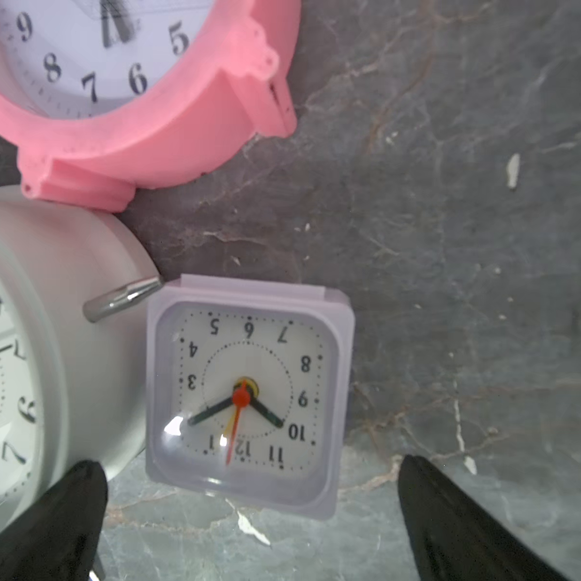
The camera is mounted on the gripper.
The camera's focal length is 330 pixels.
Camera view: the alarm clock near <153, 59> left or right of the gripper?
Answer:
Hmm, left.
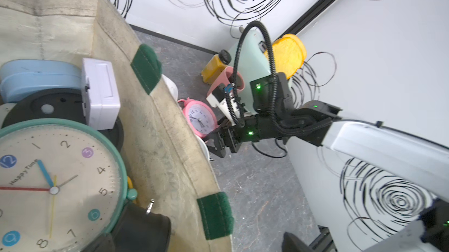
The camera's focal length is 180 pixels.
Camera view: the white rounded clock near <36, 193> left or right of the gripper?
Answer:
Hmm, left.
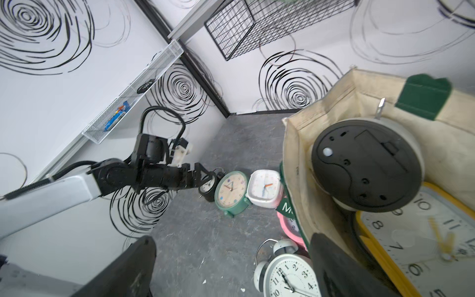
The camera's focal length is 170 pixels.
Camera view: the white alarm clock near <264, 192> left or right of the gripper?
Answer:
Hmm, right.
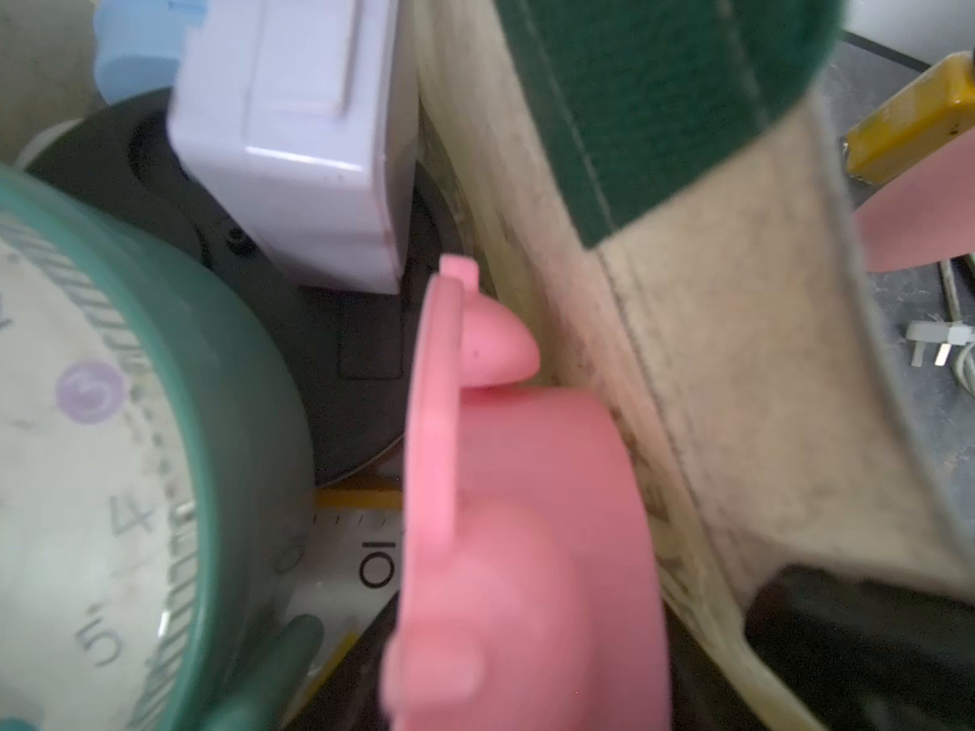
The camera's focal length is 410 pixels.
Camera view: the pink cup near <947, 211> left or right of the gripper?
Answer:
Hmm, right.
